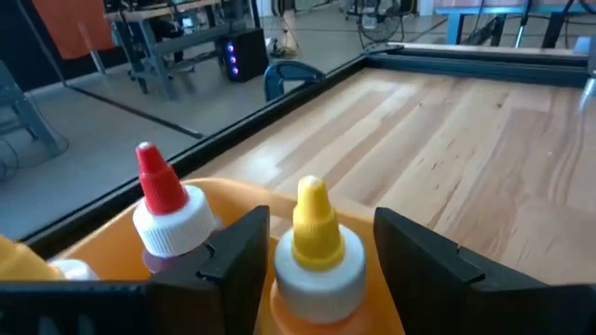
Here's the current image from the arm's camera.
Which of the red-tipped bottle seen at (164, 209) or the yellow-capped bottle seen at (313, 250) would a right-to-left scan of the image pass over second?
The red-tipped bottle

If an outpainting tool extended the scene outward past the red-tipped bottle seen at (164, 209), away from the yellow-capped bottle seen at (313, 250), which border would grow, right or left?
Left

